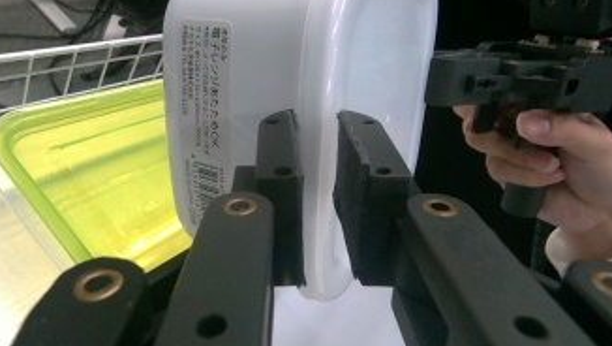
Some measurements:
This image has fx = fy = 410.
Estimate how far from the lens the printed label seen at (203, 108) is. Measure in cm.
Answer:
16.1 cm
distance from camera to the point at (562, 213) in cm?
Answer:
28.6 cm
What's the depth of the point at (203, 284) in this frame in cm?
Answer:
5.8 cm
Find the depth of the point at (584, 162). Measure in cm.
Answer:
25.0 cm
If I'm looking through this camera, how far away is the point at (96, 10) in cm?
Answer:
166.8 cm
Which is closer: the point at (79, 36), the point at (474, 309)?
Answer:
the point at (474, 309)
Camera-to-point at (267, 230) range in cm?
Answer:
7.1 cm
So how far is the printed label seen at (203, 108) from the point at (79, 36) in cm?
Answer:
169.0 cm
